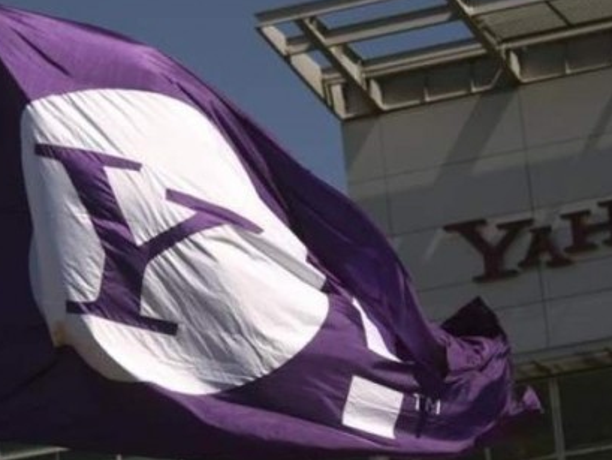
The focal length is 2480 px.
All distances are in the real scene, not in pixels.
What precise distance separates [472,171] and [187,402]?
722 inches

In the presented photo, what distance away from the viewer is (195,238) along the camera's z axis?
19.3 meters

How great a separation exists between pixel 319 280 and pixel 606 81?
16544 millimetres

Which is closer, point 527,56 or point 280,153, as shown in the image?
point 280,153

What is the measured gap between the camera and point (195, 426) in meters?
18.4

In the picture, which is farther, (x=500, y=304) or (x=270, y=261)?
(x=500, y=304)

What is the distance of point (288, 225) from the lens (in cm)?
2048

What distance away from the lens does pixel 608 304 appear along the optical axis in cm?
3503

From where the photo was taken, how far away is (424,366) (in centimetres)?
2078

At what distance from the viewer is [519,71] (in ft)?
120

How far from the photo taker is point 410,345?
20.7 metres

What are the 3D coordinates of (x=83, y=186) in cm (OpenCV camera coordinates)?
(-169, -33, 1880)

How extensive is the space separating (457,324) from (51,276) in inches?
210

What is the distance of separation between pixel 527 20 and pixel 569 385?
5431mm

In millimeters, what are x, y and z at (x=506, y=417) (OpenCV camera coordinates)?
(1728, 1612, 21410)

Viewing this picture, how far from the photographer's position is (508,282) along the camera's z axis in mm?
35690

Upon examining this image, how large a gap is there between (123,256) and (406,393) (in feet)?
9.86

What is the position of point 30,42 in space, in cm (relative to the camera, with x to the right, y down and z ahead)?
(-209, -142, 1886)

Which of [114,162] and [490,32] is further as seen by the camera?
[490,32]

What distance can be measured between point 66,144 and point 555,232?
1754 cm

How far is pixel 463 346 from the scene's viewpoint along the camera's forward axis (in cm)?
2157
